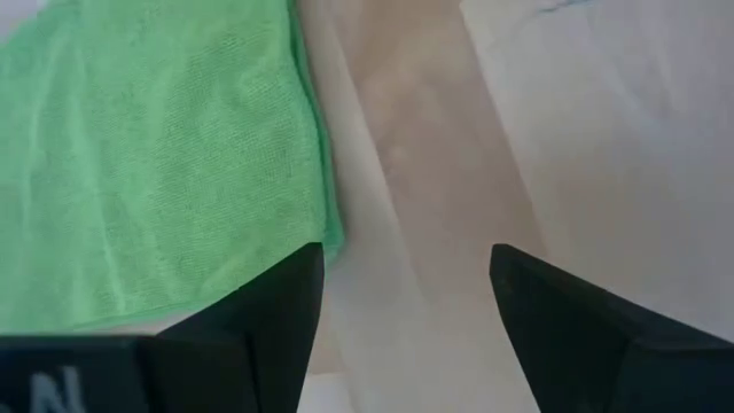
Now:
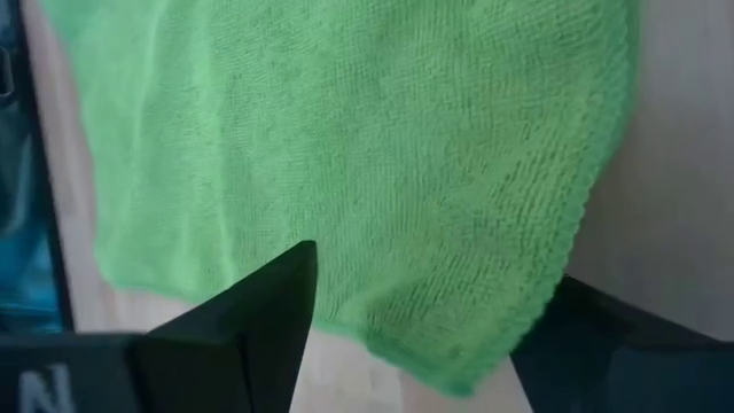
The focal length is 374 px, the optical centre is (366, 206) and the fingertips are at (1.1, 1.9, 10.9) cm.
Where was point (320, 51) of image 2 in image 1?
[159, 115]
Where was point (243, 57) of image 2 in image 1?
[109, 128]
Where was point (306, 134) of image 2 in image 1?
[159, 174]
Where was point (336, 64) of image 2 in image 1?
[169, 123]
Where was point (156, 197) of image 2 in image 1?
[50, 247]
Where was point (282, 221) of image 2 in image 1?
[154, 239]
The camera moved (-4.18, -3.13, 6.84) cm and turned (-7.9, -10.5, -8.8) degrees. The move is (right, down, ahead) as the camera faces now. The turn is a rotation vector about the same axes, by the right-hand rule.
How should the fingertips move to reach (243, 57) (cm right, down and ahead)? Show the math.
In image 1: (109, 128)
Lens distortion: small, but the shift is too small to rely on once the turn is undone
Depth ≈ 15.0 cm
Right of the camera = (x - centre x) · depth / focal length = (243 - 366) · 15.0 / 374 = -4.9 cm
Down from the camera = (y - centre y) · depth / focal length = (57 - 206) · 15.0 / 374 = -6.0 cm
From the fingertips = (right, down, depth) - fingertips = (-4.9, -6.0, 15.0) - (1.1, 1.9, 10.9) = (-6.0, -7.9, 4.1) cm
Between the fingers? no
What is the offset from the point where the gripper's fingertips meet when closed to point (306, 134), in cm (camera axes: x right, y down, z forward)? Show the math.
In image 1: (159, 174)
Lens distortion: small
Without the rotation = (159, 174) rotated by (7.9, 10.5, 8.8) degrees = (247, 101)
Parallax in x = 247 - 306 = -59 px
Pixels from centre = 247 - 366 = -119 px
Depth = (focal length · move right - pixels from centre · move ahead) / parallax = (374 · (-4.18) - (-119) · 6.84) / (-59) = (-1563.32 - (-813.96)) / (-59) = -749.36 / (-59) = 12.7 cm
Right of the camera = (x - centre x) · depth / focal length = (306 - 366) · 12.7 / 374 = -2.0 cm
Down from the camera = (y - centre y) · depth / focal length = (134 - 206) · 12.7 / 374 = -2.4 cm
From the fingertips = (right, down, depth) - fingertips = (-2.0, -2.4, 12.7) - (1.1, 1.9, 10.9) = (-3.1, -4.3, 1.8) cm
Between the fingers? no
